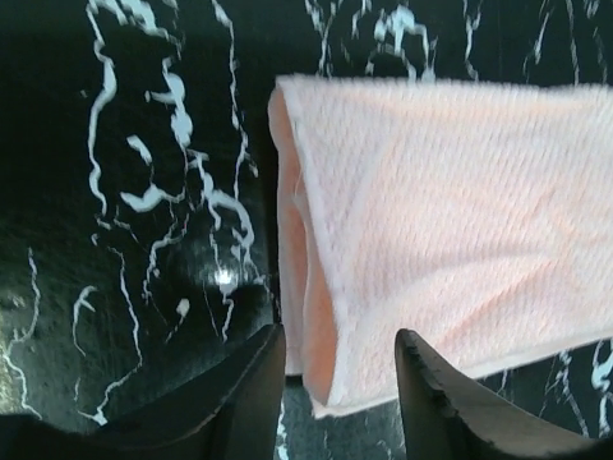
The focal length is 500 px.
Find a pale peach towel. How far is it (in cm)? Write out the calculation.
Location: (516, 224)
Edges: (487, 84), (504, 369)
Span in pixels = sqrt((504 - 487)^2 + (369 - 84)^2) = 286 px
True span: about 14.6 cm
Distance from the camera = focal length * true span / span in pixels = 500 * 14.6 / 286 = 25.5 cm
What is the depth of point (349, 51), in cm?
23.9
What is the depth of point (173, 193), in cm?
21.0
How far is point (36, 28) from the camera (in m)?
0.19
